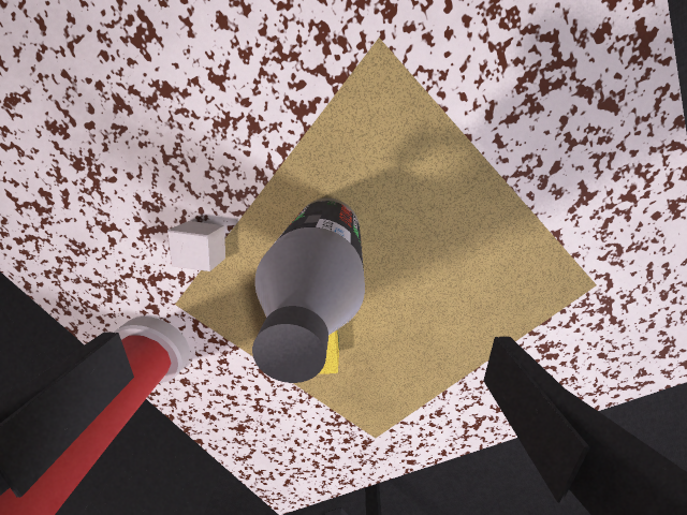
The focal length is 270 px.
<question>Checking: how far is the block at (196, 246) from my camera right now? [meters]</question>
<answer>0.253</answer>
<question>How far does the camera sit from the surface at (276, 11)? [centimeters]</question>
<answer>21.6</answer>
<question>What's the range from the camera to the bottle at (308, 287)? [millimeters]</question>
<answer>128</answer>
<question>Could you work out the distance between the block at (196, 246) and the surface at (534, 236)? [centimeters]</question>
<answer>33.5</answer>
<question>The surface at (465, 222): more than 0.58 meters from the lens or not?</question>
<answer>no</answer>
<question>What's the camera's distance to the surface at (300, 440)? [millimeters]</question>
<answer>404</answer>
